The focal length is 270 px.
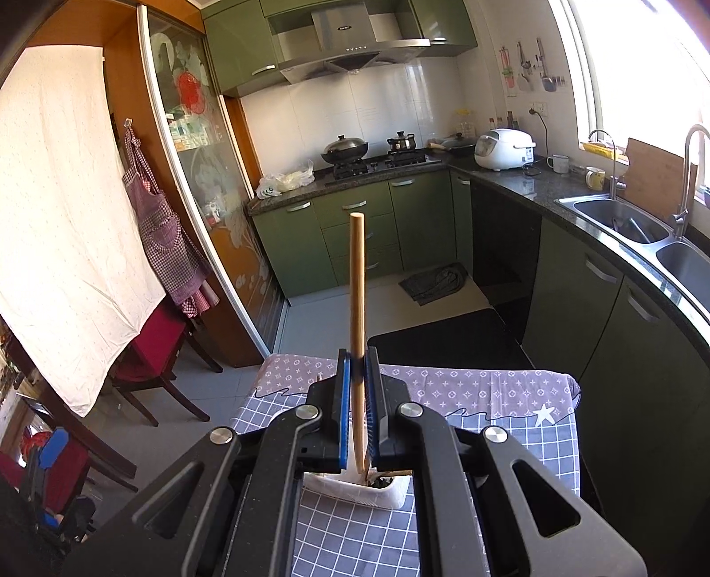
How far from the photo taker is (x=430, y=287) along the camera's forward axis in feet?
5.977

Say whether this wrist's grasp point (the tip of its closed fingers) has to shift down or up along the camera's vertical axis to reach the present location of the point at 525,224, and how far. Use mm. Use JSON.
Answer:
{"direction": "up", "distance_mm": 302}

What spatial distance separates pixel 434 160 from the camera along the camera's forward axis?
5.147 feet

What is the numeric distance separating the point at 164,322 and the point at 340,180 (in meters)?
1.305

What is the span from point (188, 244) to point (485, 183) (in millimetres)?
1400

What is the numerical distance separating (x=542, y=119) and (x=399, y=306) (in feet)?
4.979

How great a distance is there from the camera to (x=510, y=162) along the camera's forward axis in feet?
3.550

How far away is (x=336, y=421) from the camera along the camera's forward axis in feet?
0.254

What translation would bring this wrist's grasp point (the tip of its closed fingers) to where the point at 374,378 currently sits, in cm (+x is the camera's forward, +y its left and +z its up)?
(-3.5, -0.7, 0.6)

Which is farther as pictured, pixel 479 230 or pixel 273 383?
pixel 479 230

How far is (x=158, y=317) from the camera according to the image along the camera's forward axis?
1.139 metres

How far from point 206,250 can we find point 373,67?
176.7cm

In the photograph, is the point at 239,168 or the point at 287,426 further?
the point at 239,168

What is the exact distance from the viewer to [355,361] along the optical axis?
0.382 ft

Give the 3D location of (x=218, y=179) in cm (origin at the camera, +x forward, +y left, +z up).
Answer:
(130.0, 74.6, 62.8)

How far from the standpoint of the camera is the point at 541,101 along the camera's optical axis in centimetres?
96.8

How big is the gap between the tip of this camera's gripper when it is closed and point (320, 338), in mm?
1596

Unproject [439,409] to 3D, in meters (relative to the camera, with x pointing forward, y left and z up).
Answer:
(0.391, -0.137, -0.186)

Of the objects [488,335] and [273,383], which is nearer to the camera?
[273,383]

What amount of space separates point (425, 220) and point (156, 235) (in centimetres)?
155.7

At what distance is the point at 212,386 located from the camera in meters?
1.515

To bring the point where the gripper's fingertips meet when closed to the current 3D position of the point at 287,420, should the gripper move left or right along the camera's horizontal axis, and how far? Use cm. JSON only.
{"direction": "left", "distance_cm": 2.1}

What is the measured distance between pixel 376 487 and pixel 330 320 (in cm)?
163.1

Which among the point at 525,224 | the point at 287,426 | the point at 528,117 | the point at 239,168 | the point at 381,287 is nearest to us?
the point at 287,426

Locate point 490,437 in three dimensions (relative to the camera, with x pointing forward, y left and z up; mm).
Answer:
(63, -39, -41)

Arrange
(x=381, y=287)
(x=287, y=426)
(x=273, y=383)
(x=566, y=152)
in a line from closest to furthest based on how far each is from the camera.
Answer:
1. (x=287, y=426)
2. (x=273, y=383)
3. (x=566, y=152)
4. (x=381, y=287)

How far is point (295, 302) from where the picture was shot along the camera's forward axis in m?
2.053
